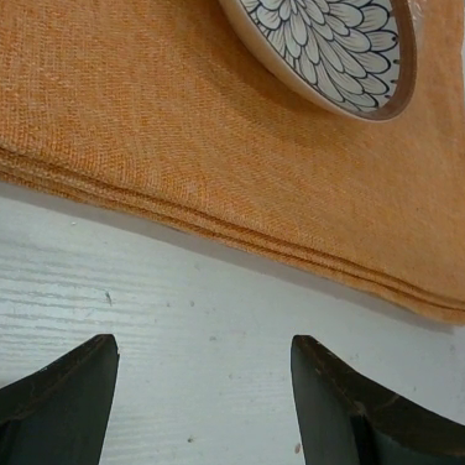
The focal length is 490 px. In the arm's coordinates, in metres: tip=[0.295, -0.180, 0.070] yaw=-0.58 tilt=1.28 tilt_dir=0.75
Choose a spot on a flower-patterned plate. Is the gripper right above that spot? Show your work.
Flower-patterned plate: pixel (340, 46)
Spot straight below the gripper: (114, 372)
Error right in the picture ~ 0.144 m
Error up in the picture ~ 0.240 m
Picture right, in the arm's axes = (cos(yaw), sin(yaw)) = (cos(-0.58), sin(-0.58)) = (0.836, -0.548)
Picture up, in the arm's axes = (-sin(yaw), cos(yaw)) = (0.548, 0.836)
Move = error right * picture right + error up * picture up = 0.144 * (0.836, -0.548) + 0.240 * (0.548, 0.836) = (0.252, 0.122) m
Goal = tip + move = (0.295, -0.180) + (0.252, 0.122) = (0.547, -0.058) m
Distance to move = sqrt(0.252**2 + 0.122**2) = 0.280 m
Lined up (within 0.02 m)? 0.280 >= 0.02, so no
